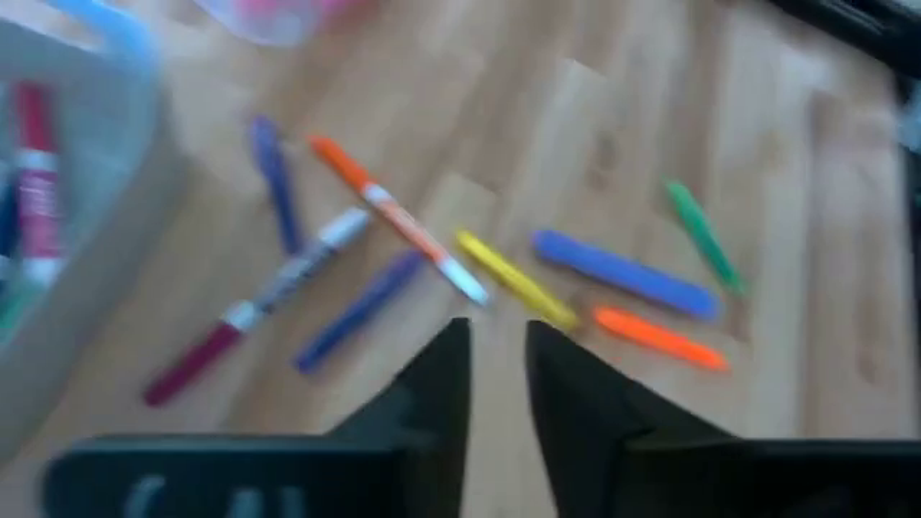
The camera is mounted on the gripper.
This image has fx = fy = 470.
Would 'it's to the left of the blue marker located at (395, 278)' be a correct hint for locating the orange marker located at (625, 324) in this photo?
no
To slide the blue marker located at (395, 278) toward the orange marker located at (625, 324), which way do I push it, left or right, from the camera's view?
right
